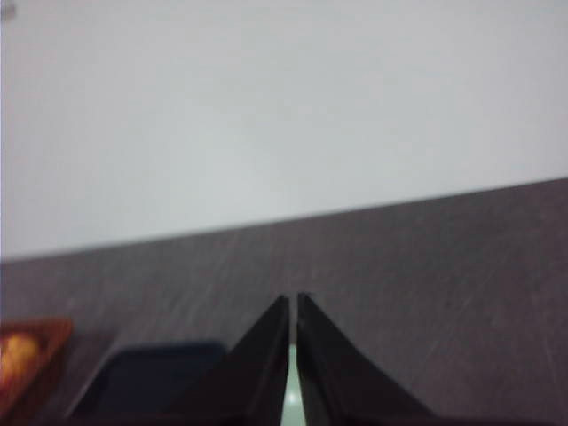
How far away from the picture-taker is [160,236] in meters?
0.847

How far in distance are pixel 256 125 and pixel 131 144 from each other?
0.808 feet

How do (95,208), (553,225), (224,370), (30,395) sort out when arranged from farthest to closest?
(95,208) > (553,225) > (30,395) > (224,370)

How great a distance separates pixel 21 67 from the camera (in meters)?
0.724

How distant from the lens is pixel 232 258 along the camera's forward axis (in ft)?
2.293

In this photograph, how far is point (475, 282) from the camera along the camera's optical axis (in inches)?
20.15

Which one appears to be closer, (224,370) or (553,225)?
(224,370)

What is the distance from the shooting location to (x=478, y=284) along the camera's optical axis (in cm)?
50.7

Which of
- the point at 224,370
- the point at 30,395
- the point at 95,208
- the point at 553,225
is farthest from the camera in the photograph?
the point at 95,208

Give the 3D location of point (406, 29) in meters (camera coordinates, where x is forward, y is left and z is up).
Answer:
(0.624, -0.177, 0.282)

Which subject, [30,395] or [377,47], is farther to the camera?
[377,47]

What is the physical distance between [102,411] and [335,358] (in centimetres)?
47.0

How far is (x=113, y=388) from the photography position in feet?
1.575

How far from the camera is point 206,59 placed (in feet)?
2.224

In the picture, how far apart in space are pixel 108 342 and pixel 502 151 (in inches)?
27.15

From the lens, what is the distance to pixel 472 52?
62.6 cm

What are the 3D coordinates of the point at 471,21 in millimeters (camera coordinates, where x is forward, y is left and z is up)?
(609, -272, 287)

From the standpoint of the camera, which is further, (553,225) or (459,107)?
(459,107)

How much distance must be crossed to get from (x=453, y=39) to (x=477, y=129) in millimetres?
151

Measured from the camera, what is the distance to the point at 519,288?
0.485 m

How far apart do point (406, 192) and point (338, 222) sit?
13.8cm

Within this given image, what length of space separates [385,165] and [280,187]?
19.8 cm

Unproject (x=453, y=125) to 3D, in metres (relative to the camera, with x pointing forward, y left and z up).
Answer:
(0.677, -0.272, 0.145)
